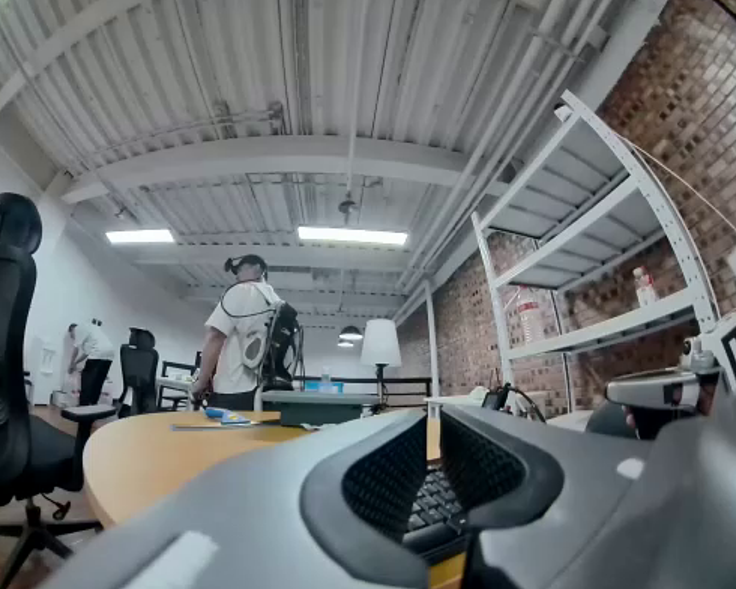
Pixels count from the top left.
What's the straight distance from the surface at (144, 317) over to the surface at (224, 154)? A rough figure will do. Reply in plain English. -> The surface at (144, 317) and the surface at (224, 154) sit about 3.6 m from each other.
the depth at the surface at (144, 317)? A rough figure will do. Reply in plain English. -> Looking through the camera, the surface at (144, 317) is about 3.0 m away.
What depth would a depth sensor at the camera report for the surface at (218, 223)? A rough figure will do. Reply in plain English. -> In this image, the depth of the surface at (218, 223) is roughly 2.8 m.
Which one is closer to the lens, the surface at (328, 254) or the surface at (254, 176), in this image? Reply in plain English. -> The surface at (328, 254) and the surface at (254, 176) differ in depth, and the closer of them is the surface at (254, 176).
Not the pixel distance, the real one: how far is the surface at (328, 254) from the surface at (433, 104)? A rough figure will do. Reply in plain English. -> The surface at (433, 104) lies at a distance from the surface at (328, 254) of about 2.5 m.
